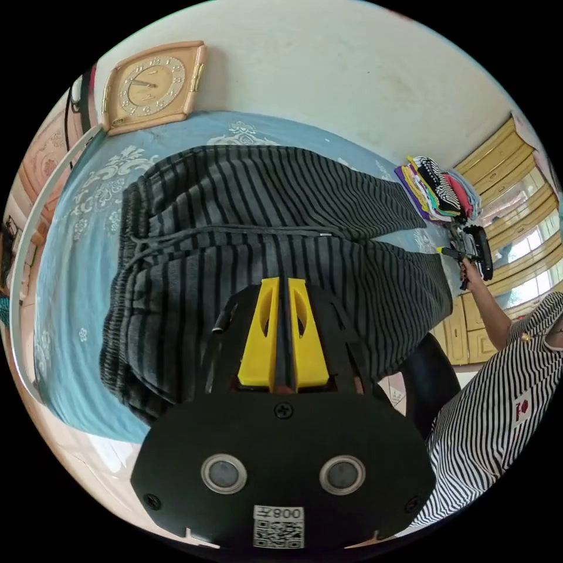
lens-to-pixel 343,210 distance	0.454 m
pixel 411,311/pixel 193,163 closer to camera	Pixel 193,163
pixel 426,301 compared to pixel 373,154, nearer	Pixel 426,301
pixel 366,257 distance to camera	0.423 m
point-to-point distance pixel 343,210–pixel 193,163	0.431 m
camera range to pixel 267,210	0.353 m
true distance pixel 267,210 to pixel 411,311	0.533 m
